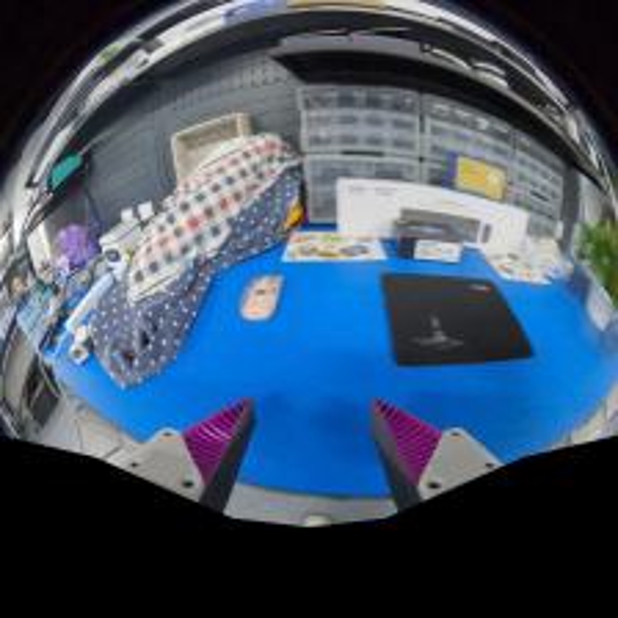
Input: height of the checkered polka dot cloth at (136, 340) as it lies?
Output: Roughly 5.5in
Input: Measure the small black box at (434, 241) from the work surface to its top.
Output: Roughly 2.2in
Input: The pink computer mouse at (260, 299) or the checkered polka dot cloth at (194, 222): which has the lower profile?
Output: The pink computer mouse
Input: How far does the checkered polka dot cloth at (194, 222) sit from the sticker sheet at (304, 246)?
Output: Roughly 9.7in
